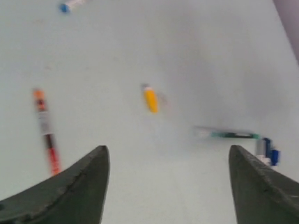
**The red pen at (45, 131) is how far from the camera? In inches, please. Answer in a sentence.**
Seen from the camera, the red pen at (45, 131) lies at a depth of 15.1 in.

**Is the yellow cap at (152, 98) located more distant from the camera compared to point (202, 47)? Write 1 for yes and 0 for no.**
0

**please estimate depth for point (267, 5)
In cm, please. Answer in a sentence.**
Point (267, 5) lies at roughly 73.2 cm from the camera.

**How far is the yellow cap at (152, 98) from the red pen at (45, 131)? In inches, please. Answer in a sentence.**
The straight-line distance between the yellow cap at (152, 98) and the red pen at (45, 131) is 6.4 in.

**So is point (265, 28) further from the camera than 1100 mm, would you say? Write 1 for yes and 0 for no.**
0

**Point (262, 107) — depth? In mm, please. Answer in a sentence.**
From the lens, point (262, 107) is about 592 mm away.

